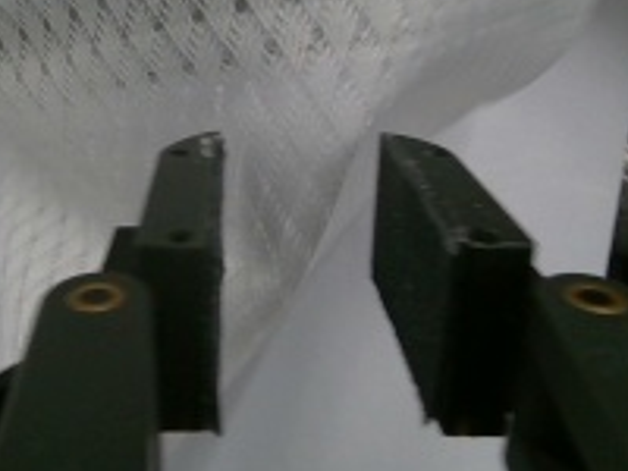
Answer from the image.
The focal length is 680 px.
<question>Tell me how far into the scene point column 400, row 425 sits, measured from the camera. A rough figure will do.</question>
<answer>about 20 centimeters</answer>
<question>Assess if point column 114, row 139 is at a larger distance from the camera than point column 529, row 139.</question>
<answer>no</answer>
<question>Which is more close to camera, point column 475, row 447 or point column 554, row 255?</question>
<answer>point column 475, row 447</answer>
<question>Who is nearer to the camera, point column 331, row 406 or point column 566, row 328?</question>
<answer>point column 566, row 328</answer>
